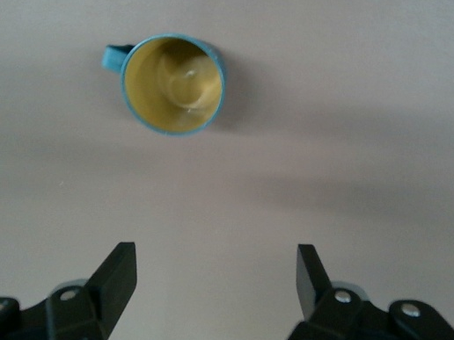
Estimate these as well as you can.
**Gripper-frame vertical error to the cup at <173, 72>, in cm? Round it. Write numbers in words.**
up by ten centimetres

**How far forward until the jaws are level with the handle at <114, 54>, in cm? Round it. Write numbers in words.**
thirteen centimetres

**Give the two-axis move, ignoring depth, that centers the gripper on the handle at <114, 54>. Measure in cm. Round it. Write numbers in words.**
left by nine centimetres, up by eleven centimetres

